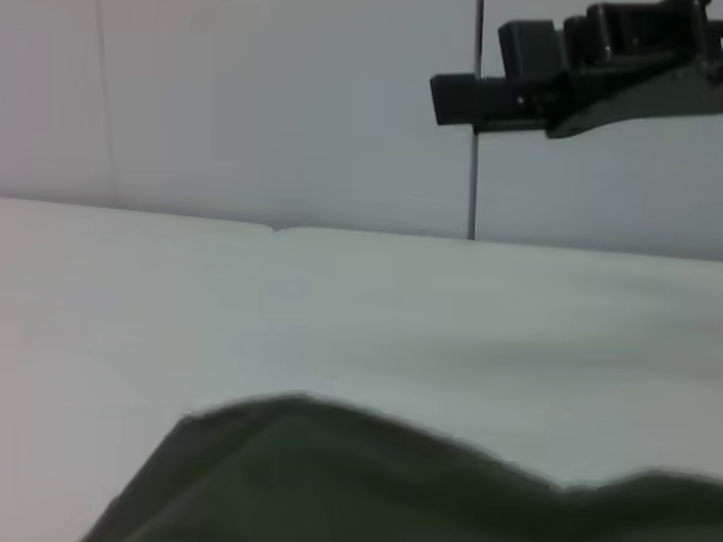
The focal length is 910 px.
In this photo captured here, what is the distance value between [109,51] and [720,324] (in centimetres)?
60.7

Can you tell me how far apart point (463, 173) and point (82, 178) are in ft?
1.31

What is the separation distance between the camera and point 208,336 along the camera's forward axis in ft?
1.88

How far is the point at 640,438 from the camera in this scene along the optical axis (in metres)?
0.44

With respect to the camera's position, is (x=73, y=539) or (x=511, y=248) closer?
(x=73, y=539)

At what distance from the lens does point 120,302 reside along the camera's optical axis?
64.0cm

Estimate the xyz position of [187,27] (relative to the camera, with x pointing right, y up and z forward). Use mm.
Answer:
(-160, 224, 846)

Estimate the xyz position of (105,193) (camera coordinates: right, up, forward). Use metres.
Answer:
(-0.261, 0.079, 0.929)

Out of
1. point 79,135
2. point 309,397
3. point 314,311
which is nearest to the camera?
point 309,397

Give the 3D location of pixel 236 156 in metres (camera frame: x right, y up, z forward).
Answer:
(-0.118, 0.109, 0.864)

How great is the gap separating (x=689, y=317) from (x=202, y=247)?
1.315 feet

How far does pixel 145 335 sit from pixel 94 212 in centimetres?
36.6

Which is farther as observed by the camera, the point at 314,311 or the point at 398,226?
the point at 398,226

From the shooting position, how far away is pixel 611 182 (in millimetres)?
747

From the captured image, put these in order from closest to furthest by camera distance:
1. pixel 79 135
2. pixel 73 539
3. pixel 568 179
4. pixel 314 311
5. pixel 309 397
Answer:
1. pixel 73 539
2. pixel 309 397
3. pixel 314 311
4. pixel 568 179
5. pixel 79 135

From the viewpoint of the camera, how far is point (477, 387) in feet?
1.63

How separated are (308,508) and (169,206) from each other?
586 millimetres

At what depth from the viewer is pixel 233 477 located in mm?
393

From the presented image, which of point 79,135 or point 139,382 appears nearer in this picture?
point 139,382

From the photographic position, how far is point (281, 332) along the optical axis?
58.2cm

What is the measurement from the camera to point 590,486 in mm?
390

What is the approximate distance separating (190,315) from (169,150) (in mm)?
320

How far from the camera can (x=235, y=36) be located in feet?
2.73
